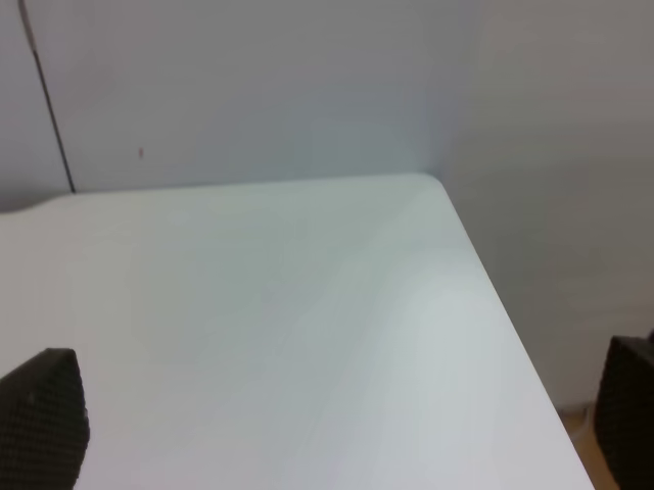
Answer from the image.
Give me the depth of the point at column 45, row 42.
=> 55.6 cm.
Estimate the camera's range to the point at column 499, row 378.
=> 50.0 cm.
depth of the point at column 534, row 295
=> 92.2 cm.
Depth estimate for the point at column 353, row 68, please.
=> 62.3 cm.
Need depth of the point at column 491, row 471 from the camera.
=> 43.7 cm.
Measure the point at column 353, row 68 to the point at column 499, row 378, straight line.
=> 33.1 cm.
